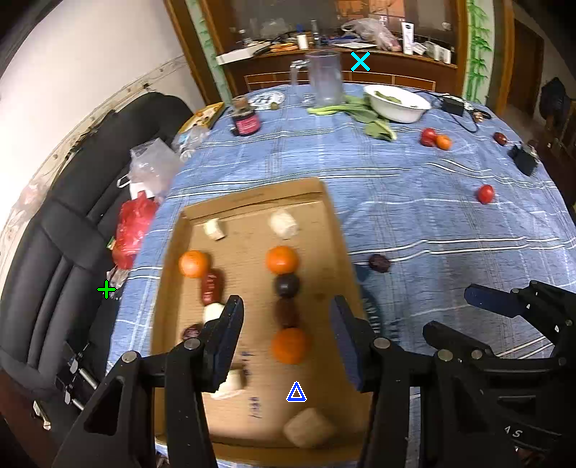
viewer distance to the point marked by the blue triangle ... 17.1 cm
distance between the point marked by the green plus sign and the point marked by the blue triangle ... 90.7 cm
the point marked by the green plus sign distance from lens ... 67.2 cm
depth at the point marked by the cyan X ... 67.8 cm
